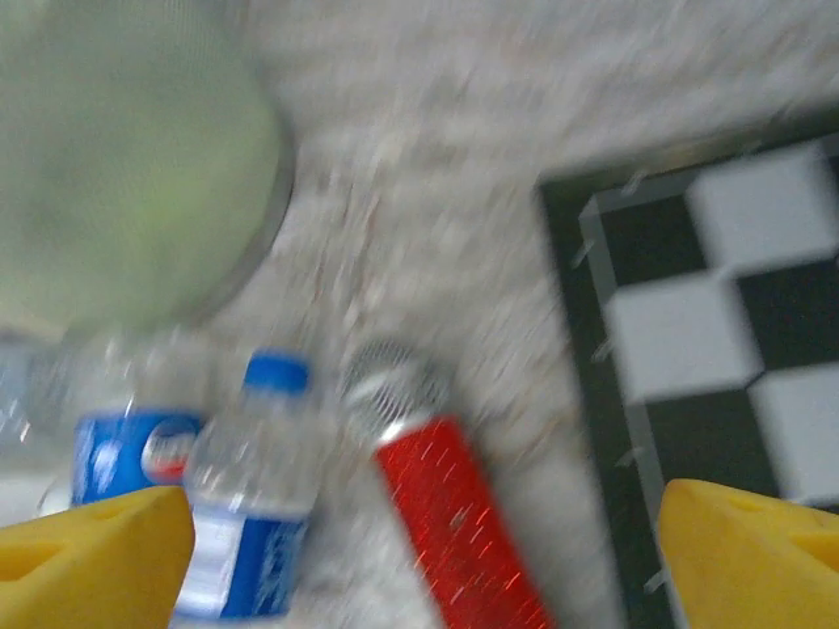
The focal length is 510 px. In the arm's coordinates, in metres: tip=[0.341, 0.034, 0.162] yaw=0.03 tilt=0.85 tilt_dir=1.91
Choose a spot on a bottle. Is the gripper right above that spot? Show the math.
Bottle: pixel (252, 478)
Going straight down, the gripper lands at: (538, 502)
Offset right in the picture: about -0.114 m
Offset up in the picture: about 0.012 m
Picture right, in the arm's axes = (cos(yaw), sin(yaw)) = (cos(0.03), sin(0.03)) = (1.000, 0.030)
Picture up, in the arm's axes = (-sin(yaw), cos(yaw)) = (-0.030, 1.000)
Move = offset right * picture right + offset up * picture up = -0.114 * (1.000, 0.030) + 0.012 * (-0.030, 1.000) = (-0.114, 0.009) m
New position = tip + move = (0.341, 0.034) + (-0.114, 0.009) = (0.227, 0.043) m
Distance to move = sqrt((-0.114)^2 + 0.009^2) = 0.114 m
Lined up (within 0.02 m)? 0.114 >= 0.02, so no
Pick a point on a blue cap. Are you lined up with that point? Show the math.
Blue cap: pixel (281, 372)
Going straight down, the gripper lands at: (538, 502)
Offset right in the picture: about -0.111 m
Offset up in the picture: about 0.061 m
Picture right, in the arm's axes = (cos(yaw), sin(yaw)) = (cos(0.03), sin(0.03)) = (1.000, 0.030)
Picture up, in the arm's axes = (-sin(yaw), cos(yaw)) = (-0.030, 1.000)
Move = offset right * picture right + offset up * picture up = -0.111 * (1.000, 0.030) + 0.061 * (-0.030, 1.000) = (-0.113, 0.058) m
New position = tip + move = (0.341, 0.034) + (-0.113, 0.058) = (0.228, 0.092) m
Distance to move = sqrt((-0.113)^2 + 0.058^2) = 0.127 m
Lined up (within 0.02 m)? 0.127 >= 0.02, so no
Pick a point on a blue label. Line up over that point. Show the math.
Blue label: pixel (129, 452)
Going straight down, the gripper lands at: (538, 502)
Offset right in the picture: about -0.174 m
Offset up in the picture: about 0.024 m
Picture right, in the arm's axes = (cos(yaw), sin(yaw)) = (cos(0.03), sin(0.03)) = (1.000, 0.030)
Picture up, in the arm's axes = (-sin(yaw), cos(yaw)) = (-0.030, 1.000)
Move = offset right * picture right + offset up * picture up = -0.174 * (1.000, 0.030) + 0.024 * (-0.030, 1.000) = (-0.175, 0.019) m
New position = tip + move = (0.341, 0.034) + (-0.175, 0.019) = (0.166, 0.053) m
Distance to move = sqrt((-0.175)^2 + 0.019^2) = 0.176 m
Lined up to begin with (within 0.02 m)? 0.176 >= 0.02, so no
